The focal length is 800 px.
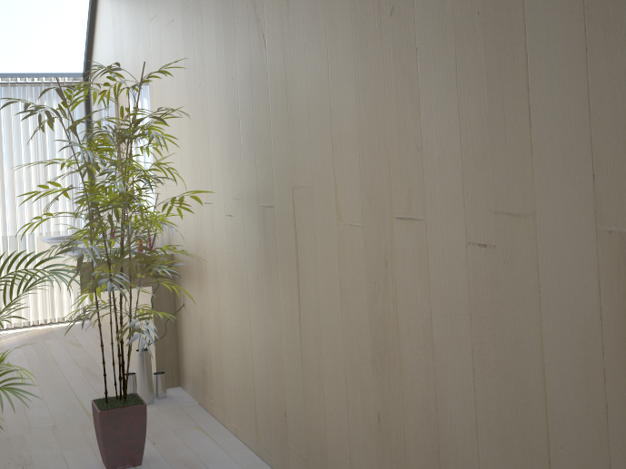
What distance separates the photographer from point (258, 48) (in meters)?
3.20

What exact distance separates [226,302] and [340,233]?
4.31ft

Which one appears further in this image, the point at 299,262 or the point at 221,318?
the point at 221,318

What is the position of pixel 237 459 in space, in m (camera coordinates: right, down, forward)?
(-0.32, 0.96, 3.56)

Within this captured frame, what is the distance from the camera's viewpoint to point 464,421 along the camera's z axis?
2106mm

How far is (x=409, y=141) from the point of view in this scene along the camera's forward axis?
2217mm

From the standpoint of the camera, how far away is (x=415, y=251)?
2.24m

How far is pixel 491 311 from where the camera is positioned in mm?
1956

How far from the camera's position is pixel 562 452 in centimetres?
178

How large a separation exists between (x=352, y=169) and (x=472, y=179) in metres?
0.64

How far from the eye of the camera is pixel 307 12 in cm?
275

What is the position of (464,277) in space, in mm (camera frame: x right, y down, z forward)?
(381, 106, 2042)

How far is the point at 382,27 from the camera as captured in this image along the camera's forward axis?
229 centimetres

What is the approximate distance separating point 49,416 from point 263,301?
5.41 ft

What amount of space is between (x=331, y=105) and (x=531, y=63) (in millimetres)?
1007

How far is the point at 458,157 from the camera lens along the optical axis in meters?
2.01

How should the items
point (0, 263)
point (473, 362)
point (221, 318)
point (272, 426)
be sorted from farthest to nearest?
point (0, 263) > point (221, 318) > point (272, 426) > point (473, 362)

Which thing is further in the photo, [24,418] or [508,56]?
[24,418]

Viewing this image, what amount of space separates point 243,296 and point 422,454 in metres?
1.47

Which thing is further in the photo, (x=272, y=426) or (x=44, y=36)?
(x=44, y=36)

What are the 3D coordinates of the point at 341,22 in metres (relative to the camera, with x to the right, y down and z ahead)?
(0.09, -0.68, 2.52)

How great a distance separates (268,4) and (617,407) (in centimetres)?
205

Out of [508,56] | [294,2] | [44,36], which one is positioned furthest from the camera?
[44,36]
